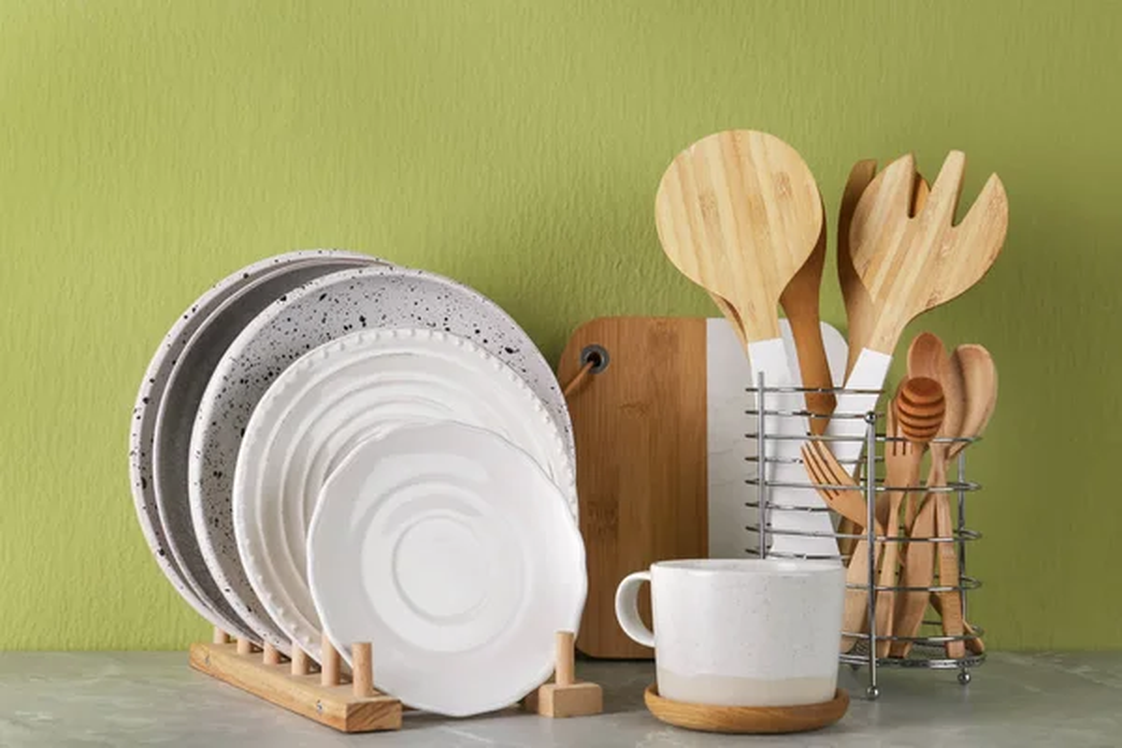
The wooden spatula at (748, 270) is at a depth of 4.0 feet.
